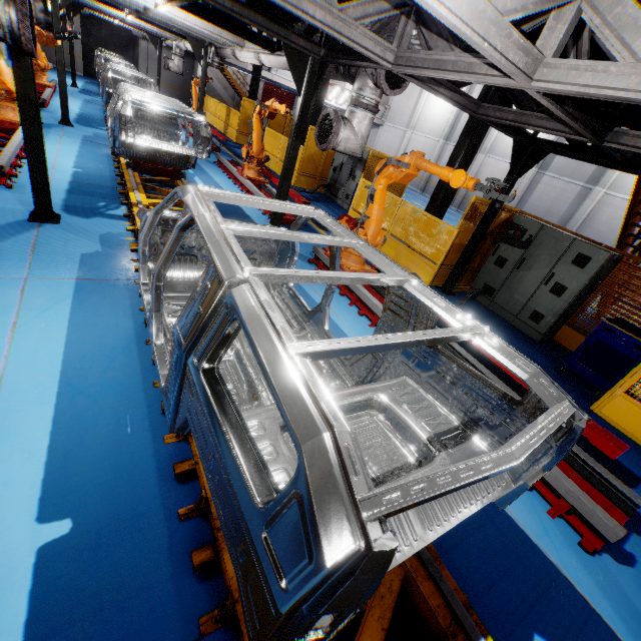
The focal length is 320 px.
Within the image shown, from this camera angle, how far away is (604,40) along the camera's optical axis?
2.50 m

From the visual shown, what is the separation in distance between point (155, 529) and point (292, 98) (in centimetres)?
4379

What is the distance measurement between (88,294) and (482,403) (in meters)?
4.39

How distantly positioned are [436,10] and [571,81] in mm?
1410

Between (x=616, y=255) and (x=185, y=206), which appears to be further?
(x=616, y=255)

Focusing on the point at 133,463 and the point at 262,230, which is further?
the point at 133,463

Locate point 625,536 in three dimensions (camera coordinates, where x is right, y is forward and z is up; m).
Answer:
(3.23, 3.40, -2.29)

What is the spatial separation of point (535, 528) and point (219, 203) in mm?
8683

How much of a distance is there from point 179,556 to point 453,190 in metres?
9.38

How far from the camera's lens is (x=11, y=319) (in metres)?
3.25

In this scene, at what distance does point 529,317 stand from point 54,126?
14087mm

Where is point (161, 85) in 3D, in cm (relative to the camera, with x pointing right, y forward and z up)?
(-1210, 2444, 1791)

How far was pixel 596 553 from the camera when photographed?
3.11 meters

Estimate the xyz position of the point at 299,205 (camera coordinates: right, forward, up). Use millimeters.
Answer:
(-208, 3242, 1160)

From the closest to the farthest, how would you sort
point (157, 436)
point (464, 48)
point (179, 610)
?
point (179, 610)
point (157, 436)
point (464, 48)

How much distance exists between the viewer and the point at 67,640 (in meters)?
1.67

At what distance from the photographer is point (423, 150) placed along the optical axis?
27.2 m

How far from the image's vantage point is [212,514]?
7.11 feet

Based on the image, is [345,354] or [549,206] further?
[549,206]

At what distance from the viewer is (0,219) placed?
4.66m

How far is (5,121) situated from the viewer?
716cm

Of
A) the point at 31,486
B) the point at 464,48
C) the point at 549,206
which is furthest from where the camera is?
the point at 549,206

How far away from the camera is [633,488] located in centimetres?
408
